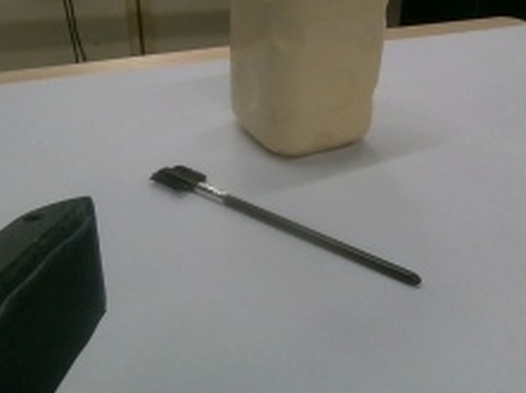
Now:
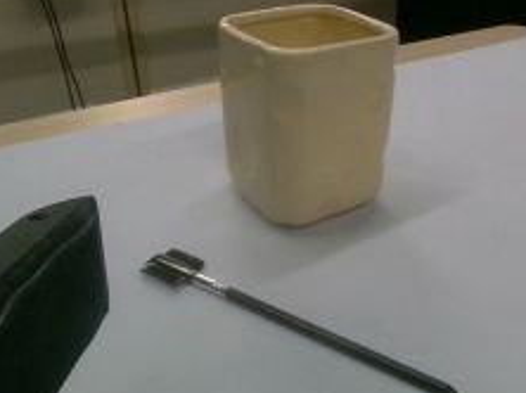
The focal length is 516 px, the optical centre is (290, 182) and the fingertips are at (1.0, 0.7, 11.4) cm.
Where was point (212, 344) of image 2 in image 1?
[211, 235]
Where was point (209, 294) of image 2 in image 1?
[209, 200]
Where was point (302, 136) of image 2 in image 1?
[300, 66]
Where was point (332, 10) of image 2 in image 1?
out of view
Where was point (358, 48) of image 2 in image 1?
out of view
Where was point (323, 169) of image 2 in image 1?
[318, 100]
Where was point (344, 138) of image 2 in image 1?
[338, 74]
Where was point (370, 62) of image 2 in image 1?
[364, 7]
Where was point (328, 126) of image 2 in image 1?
[323, 60]
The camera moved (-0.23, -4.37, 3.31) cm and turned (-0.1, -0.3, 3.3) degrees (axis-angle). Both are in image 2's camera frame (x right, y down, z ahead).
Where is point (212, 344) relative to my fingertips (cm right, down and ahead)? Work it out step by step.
Match in image 1: (211, 235)
Lens distortion: small
With the camera's turn undone = (211, 235) rotated by (0.1, 0.3, -3.3) degrees = (217, 238)
Disparity in y = 238 − 344 = -106 px
Pixels from centre = 238 − 182 = 56 px
Depth = (focal length × move down − pixels from centre × move ahead) ÷ disparity = (516 × (-4.37) − 56 × 3.31) ÷ (-106) = (-2254.92 − 185.36) ÷ (-106) = -2440.28 ÷ (-106) = 23.0 cm
Right of the camera = (x − centre x) × depth ÷ focal length = (212 − 290) × 23.0 ÷ 516 = -3.5 cm
Down from the camera = (y − centre y) × depth ÷ focal length = (344 − 182) × 23.0 ÷ 516 = 7.2 cm
From the fingertips = (right, down, depth) − fingertips = (-3.5, 7.2, 23.0) − (1.0, 0.7, 11.4) = (-4.5, 6.5, 11.6) cm
Between the fingers? no
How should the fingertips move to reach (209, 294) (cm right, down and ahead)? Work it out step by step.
Match in image 1: (209, 200)
Lens distortion: small
With the camera's turn undone = (209, 200) rotated by (0.1, 0.3, -3.3) degrees = (213, 204)
Disparity in y = 204 − 294 = -90 px
Pixels from centre = 204 − 182 = 22 px
Depth = (focal length × move down − pixels from centre × move ahead) ÷ disparity = (516 × (-4.37) − 22 × 3.31) ÷ (-90) = (-2254.92 − 72.82) ÷ (-90) = -2327.74 ÷ (-90) = 25.9 cm
Right of the camera = (x − centre x) × depth ÷ focal length = (209 − 290) × 25.9 ÷ 516 = -4.1 cm
Down from the camera = (y − centre y) × depth ÷ focal length = (294 − 182) × 25.9 ÷ 516 = 5.6 cm
From the fingertips = (right, down, depth) − fingertips = (-4.1, 5.6, 25.9) − (1.0, 0.7, 11.4) = (-5.1, 4.9, 14.5) cm
Between the fingers? no
